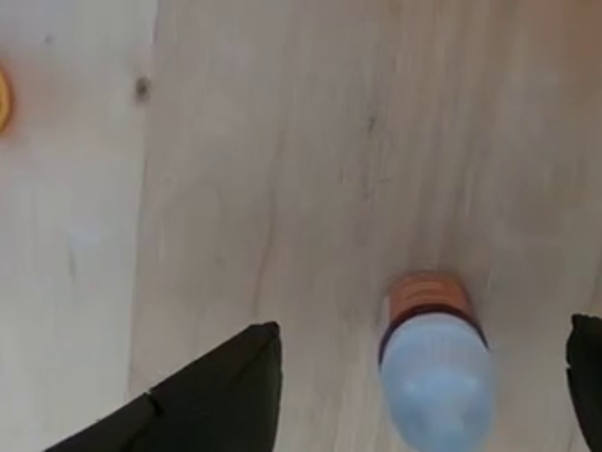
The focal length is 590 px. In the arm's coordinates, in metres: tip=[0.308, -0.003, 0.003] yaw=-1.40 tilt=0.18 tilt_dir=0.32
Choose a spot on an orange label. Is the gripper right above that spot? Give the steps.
Orange label: pixel (428, 293)
Going straight down, the gripper lands at: (420, 333)
Error right in the picture ≈ 0.002 m
Error up in the picture ≈ 0.007 m
Picture right, in the arm's axes = (cos(yaw), sin(yaw)) = (cos(-1.40), sin(-1.40)) = (0.170, -0.985)
Picture up, in the arm's axes = (-sin(yaw), cos(yaw)) = (0.985, 0.170)
Move = error right * picture right + error up * picture up = 0.002 * (0.170, -0.985) + 0.007 * (0.985, 0.170) = (0.007, -0.001) m
Goal = tip + move = (0.308, -0.003) + (0.007, -0.001) = (0.315, -0.004) m
Distance to move = sqrt(0.007^2 + (-0.001)^2) = 0.007 m
Lined up (within 0.02 m)? 0.007 < 0.02, so yes
